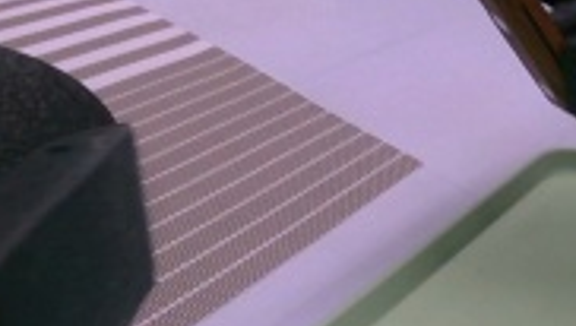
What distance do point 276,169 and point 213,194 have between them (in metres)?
0.036

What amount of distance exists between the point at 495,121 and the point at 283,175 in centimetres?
14.6

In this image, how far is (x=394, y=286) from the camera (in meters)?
0.262

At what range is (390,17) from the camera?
503 mm

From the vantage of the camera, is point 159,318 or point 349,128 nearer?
point 159,318

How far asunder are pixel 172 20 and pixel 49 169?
373 mm

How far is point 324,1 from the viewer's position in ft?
1.672

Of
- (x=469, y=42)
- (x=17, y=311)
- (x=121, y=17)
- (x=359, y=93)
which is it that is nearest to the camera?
(x=17, y=311)

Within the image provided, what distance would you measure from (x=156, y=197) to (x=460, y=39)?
10.92 inches

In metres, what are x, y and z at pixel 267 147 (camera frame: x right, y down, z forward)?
(-0.009, -0.008, 0.348)

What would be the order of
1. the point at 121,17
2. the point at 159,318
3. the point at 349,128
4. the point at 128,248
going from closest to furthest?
the point at 128,248
the point at 159,318
the point at 349,128
the point at 121,17

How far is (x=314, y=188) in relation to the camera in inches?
12.79

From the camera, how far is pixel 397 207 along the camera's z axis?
0.320m

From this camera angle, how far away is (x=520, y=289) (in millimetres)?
276

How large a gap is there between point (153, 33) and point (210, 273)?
0.206m

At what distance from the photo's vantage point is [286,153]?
1.135 feet

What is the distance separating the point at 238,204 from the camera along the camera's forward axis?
310mm

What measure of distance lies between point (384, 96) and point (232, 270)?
17.2cm

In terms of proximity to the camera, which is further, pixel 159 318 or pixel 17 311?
pixel 159 318

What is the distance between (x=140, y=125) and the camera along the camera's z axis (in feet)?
1.151

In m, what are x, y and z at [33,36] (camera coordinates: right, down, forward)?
(-0.139, -0.070, 0.412)

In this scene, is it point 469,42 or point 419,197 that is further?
point 469,42

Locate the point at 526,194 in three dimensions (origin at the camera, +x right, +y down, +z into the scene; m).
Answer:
(0.119, 0.016, 0.331)
